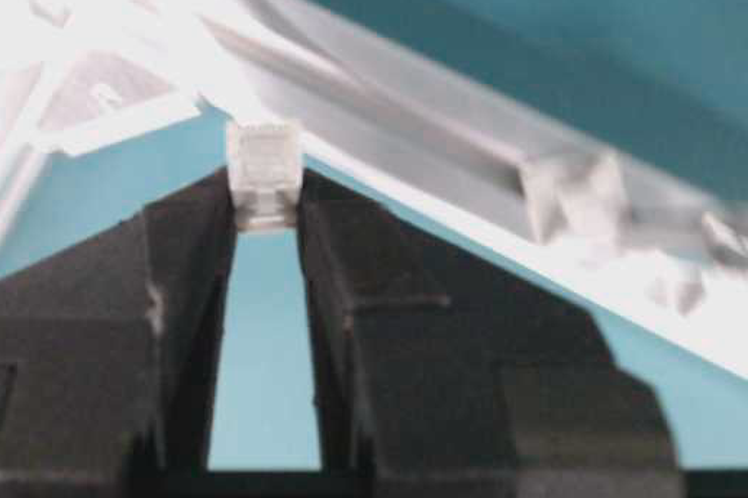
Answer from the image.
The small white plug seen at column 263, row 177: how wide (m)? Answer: Approx. 0.012 m
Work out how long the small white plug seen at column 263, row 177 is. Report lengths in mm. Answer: Approx. 17 mm
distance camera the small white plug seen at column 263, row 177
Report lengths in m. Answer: Approx. 0.148 m
